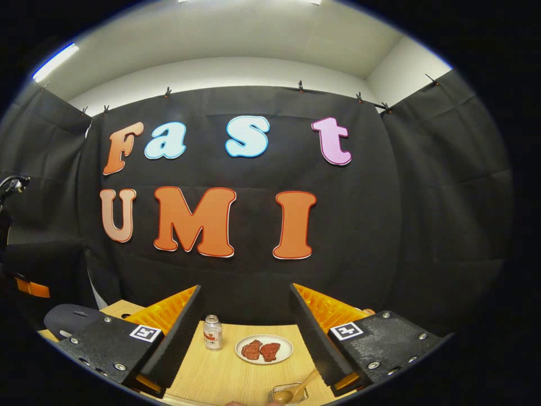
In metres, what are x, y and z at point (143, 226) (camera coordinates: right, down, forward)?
(-0.550, 0.120, 0.646)

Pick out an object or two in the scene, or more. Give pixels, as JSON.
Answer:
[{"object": "rice cooker", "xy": [71, 318]}, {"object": "wooden spoon", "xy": [298, 389]}]

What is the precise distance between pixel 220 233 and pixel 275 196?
0.896ft

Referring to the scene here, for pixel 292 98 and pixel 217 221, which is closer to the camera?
pixel 217 221

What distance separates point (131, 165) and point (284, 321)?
43.58 inches

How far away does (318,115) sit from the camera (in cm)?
80.0

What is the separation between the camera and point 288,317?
2.175 ft

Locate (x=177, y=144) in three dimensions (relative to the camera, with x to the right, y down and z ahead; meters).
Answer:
(-0.402, -0.298, 0.684)

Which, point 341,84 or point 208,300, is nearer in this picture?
point 208,300

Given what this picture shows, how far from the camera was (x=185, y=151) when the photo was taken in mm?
693

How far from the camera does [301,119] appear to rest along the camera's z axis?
0.771 metres

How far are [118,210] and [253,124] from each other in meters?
0.791

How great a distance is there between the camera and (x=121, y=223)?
625mm

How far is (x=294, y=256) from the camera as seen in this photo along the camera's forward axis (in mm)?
700

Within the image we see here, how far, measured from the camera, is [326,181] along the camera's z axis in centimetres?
74.3

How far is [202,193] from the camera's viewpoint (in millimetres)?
683

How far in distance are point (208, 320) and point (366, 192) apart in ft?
2.771

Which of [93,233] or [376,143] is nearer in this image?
[93,233]
